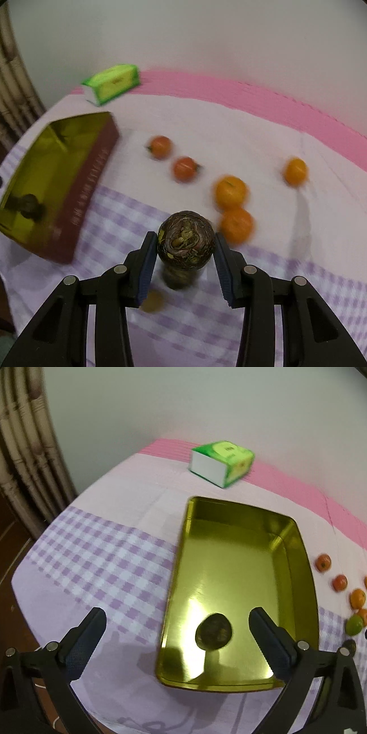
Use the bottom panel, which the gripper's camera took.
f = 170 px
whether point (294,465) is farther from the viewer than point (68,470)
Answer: No
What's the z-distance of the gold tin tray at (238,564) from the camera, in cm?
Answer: 23.6 centimetres
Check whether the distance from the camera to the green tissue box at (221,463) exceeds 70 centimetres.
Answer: No
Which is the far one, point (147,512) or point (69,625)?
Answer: Point (147,512)
